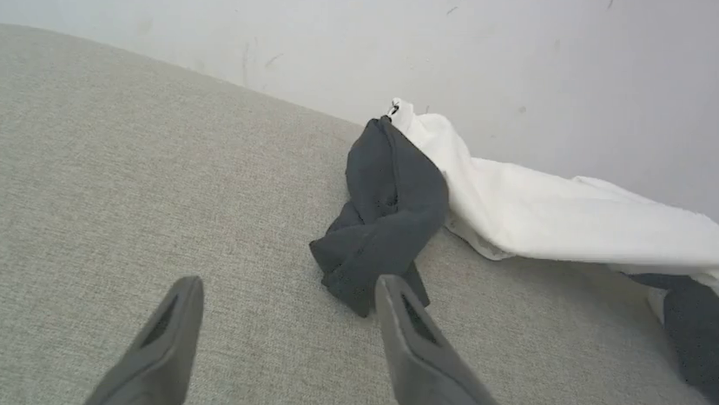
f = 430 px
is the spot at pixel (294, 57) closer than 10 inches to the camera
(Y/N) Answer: N.
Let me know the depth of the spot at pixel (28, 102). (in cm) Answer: About 26.9 centimetres.
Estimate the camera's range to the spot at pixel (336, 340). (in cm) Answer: About 20.2 centimetres.
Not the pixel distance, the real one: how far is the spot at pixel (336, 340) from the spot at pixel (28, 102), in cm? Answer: About 26.4 centimetres.
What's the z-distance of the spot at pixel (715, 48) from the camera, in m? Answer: About 0.593 metres.
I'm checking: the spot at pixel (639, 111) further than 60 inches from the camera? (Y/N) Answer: N.
